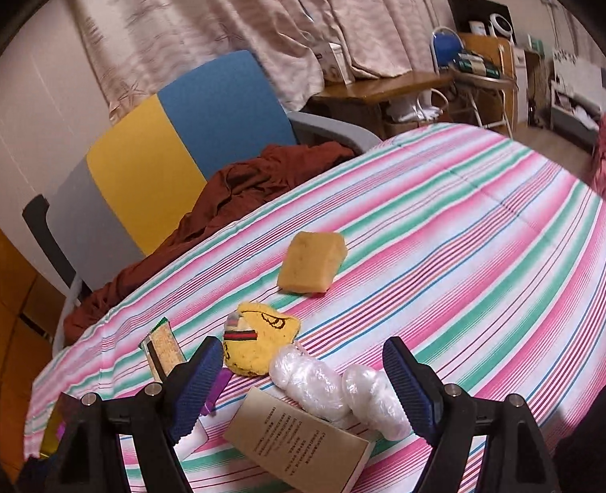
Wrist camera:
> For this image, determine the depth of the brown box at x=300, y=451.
11.5 centimeters
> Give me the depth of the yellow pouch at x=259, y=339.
20.5 centimeters
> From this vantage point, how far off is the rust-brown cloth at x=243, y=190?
56.5 centimeters
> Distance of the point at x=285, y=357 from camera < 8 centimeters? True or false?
false
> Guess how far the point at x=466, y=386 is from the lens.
14.2 centimeters
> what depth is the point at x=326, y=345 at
21.9 centimeters
